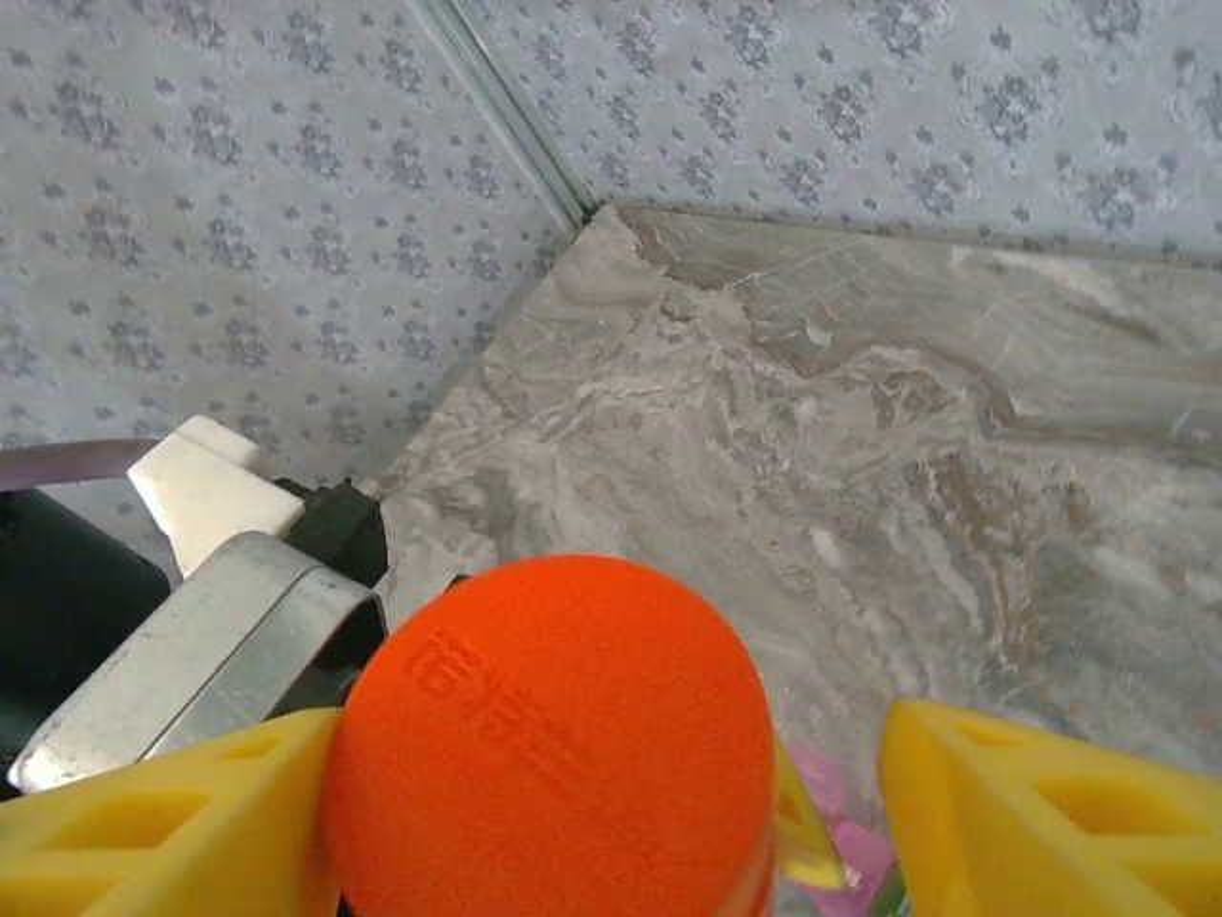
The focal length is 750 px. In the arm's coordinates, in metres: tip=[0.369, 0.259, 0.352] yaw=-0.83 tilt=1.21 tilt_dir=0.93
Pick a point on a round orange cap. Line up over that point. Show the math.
Round orange cap: at (554, 746)
Where the gripper would land: (622, 741)
Error right in the image ≈ 0.000 m
Error up in the image ≈ -0.006 m
Image right, in the arm's axes = (cos(yaw), sin(yaw)) = (cos(-0.83), sin(-0.83)) = (0.675, -0.738)
Image up, in the arm's axes = (-sin(yaw), cos(yaw)) = (0.738, 0.675)
Move = error right × image right + error up × image up = 0.000 × (0.675, -0.738) + (-0.006) × (0.738, 0.675) = (-0.004, -0.004) m
Goal = tip + move = (0.369, 0.259) + (-0.004, -0.004) = (0.365, 0.255) m
Distance to move = √((-0.004)² + (-0.004)²) = 0.006 m
Already lined up (within 0.02 m)? 0.006 < 0.02, so yes
